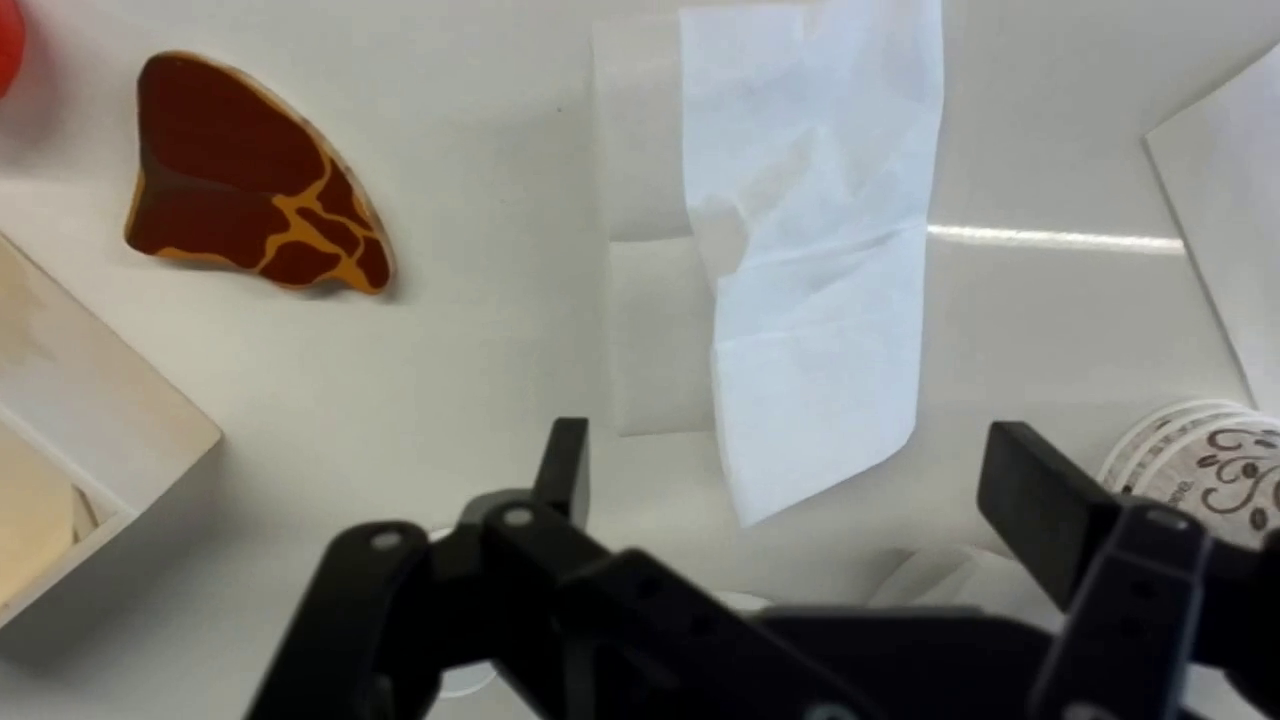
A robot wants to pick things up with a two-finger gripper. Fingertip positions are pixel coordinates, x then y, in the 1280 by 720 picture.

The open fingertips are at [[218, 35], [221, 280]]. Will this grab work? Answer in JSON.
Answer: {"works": true}

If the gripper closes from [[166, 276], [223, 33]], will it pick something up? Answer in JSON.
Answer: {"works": true}

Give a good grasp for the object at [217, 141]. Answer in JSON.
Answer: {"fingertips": [[267, 33], [288, 310]]}

